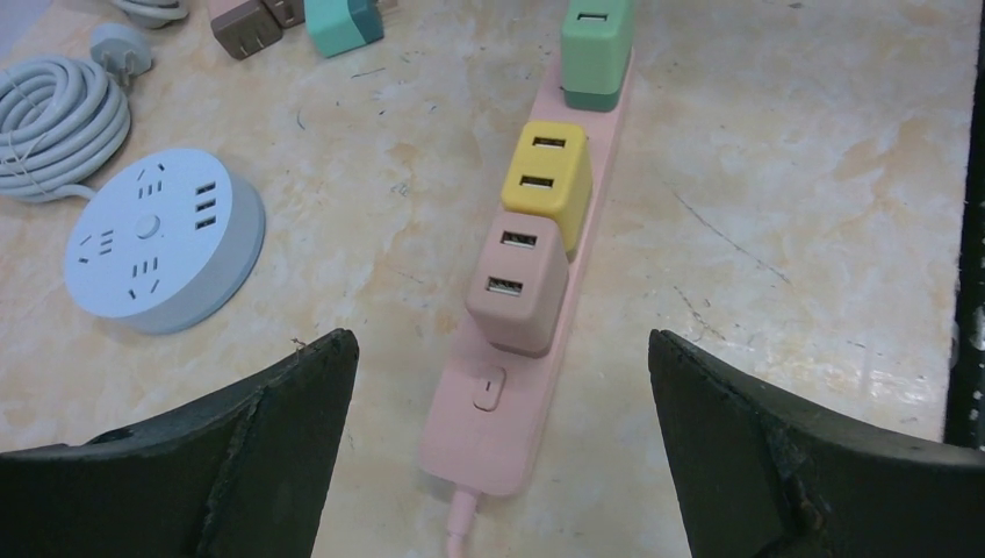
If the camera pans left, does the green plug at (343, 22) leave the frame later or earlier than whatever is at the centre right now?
Later.
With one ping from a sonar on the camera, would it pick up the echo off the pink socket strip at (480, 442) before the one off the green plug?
Yes.
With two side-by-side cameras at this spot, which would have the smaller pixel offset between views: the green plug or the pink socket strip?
The green plug.
